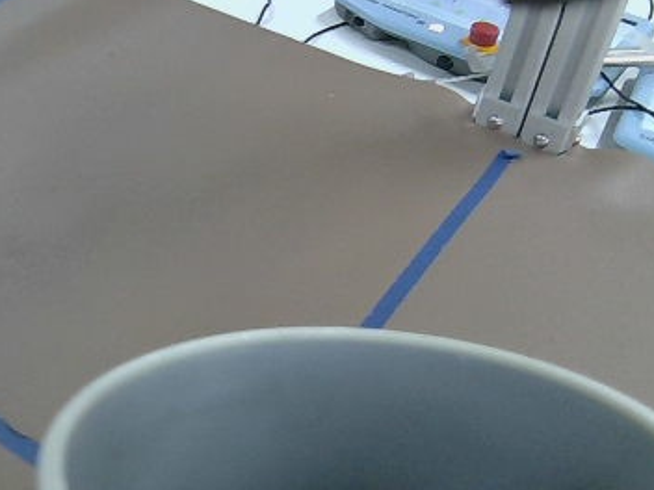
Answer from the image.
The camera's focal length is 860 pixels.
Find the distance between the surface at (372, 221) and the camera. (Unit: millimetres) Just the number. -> 502
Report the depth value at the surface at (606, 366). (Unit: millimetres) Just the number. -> 438
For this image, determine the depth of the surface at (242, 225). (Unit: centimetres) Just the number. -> 48.0
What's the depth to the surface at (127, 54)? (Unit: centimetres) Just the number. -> 61.2
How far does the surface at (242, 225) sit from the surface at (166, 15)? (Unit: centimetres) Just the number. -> 26.4
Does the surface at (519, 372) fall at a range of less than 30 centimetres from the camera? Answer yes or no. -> yes
